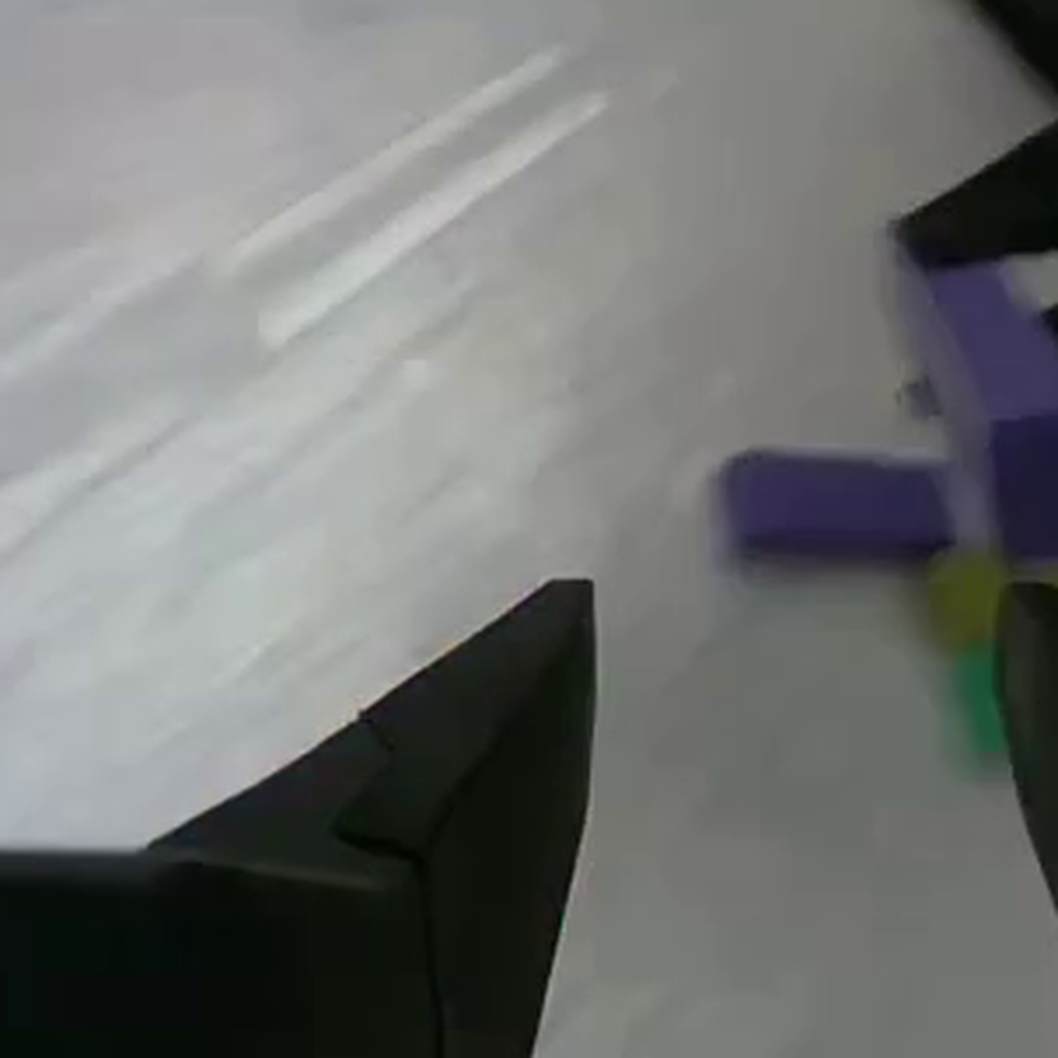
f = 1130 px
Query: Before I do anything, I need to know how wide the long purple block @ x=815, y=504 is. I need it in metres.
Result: About 0.029 metres across.
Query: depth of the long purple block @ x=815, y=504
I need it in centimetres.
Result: Approximately 31.3 centimetres.
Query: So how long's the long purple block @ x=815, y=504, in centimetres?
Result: It comes to about 6.6 centimetres.
